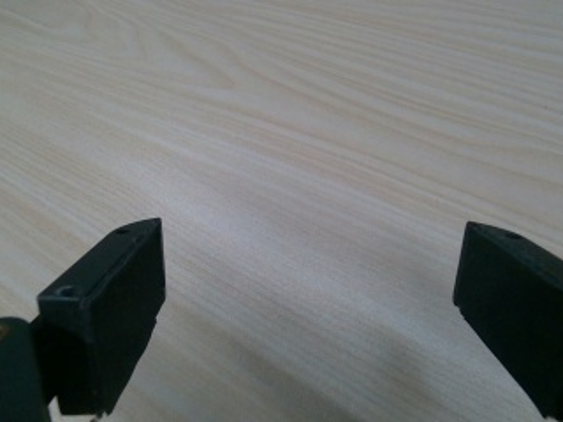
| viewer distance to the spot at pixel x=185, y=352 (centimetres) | 12 |
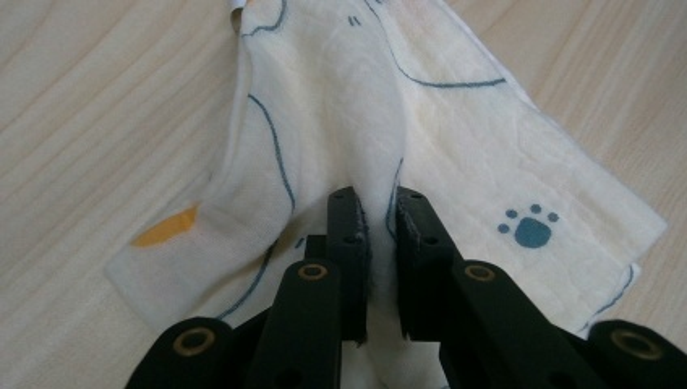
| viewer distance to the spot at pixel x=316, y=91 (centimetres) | 10 |
